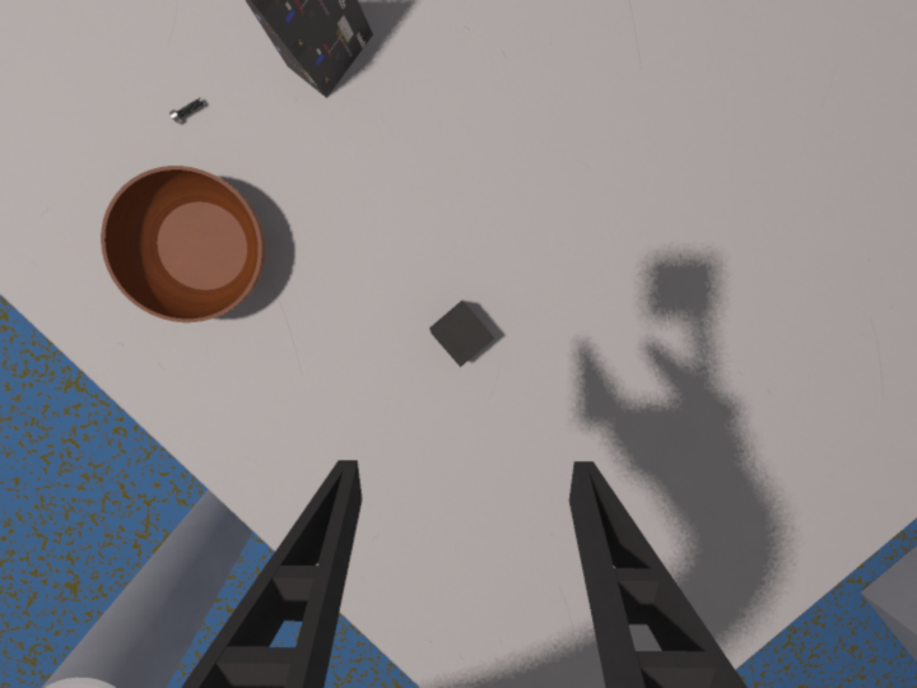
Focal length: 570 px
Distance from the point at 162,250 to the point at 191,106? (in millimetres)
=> 107
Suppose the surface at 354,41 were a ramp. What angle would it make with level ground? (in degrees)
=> 78
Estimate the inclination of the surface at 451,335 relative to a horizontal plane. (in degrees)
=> 0
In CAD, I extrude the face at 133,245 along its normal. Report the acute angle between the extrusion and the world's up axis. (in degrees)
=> 58
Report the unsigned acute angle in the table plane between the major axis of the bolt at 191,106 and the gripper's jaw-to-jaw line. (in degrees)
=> 31
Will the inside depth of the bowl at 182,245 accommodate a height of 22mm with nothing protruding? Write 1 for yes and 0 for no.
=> 1
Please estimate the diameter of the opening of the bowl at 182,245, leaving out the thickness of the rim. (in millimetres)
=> 101
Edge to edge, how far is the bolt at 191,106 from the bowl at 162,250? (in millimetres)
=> 41
